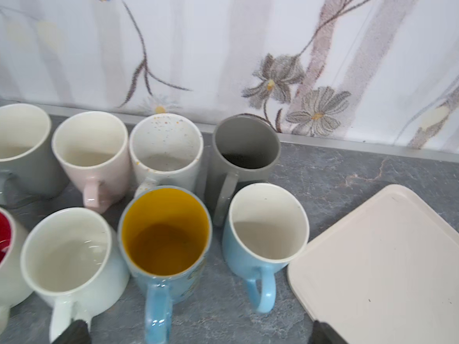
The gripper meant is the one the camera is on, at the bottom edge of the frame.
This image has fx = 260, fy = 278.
How far must the fingertips go to be at the tray located at <427, 297> (cm)? Format: JSON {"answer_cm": 39.5}
